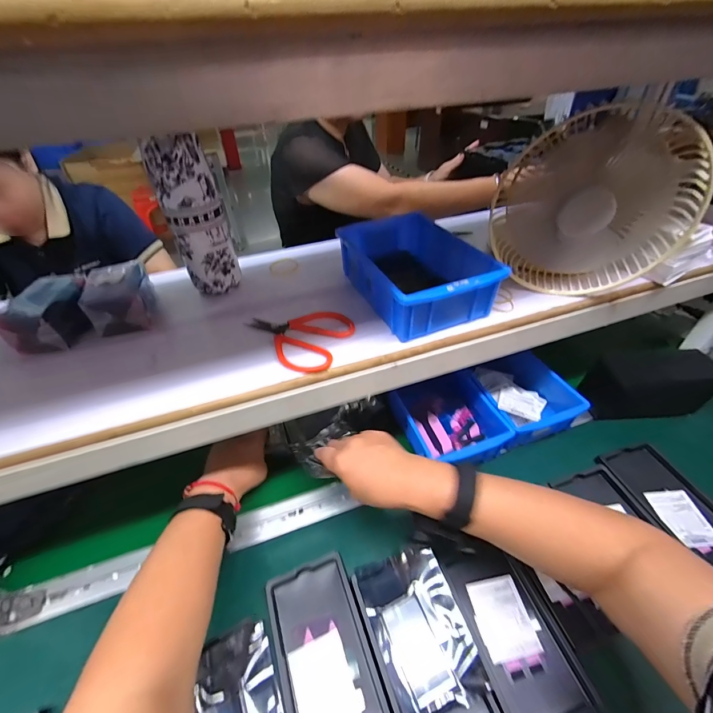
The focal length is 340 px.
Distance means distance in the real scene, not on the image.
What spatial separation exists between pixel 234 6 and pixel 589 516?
42.4 cm

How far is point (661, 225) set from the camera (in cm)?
38.8

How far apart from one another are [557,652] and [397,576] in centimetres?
17.2

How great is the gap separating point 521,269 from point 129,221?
0.874 metres

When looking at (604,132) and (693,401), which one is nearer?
(604,132)

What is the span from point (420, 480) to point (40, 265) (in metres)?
0.951

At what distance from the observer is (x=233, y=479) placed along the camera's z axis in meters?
0.427

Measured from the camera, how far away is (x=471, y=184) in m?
0.657

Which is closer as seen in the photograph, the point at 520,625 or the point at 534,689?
the point at 534,689

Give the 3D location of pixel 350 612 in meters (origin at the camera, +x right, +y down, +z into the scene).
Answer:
(-0.007, 0.284, 0.379)

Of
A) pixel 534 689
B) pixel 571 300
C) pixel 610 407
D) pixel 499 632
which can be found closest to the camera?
pixel 534 689

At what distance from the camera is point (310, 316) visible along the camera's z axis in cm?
40.7

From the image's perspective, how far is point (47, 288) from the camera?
1.286 feet

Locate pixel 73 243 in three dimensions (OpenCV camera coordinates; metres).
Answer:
(-0.647, -0.260, 0.783)

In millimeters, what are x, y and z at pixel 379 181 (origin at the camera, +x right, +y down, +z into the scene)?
(50, -389, 763)

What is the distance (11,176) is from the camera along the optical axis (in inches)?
26.76

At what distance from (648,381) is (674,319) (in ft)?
1.006

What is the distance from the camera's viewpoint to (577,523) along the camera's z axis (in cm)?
30.5

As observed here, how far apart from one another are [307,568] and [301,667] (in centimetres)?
8.7

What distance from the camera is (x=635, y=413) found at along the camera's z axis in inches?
21.42

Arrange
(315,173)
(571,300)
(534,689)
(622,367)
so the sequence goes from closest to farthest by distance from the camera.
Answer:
(534,689), (571,300), (622,367), (315,173)

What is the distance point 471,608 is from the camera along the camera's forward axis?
380 mm

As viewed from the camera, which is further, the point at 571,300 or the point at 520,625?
the point at 571,300
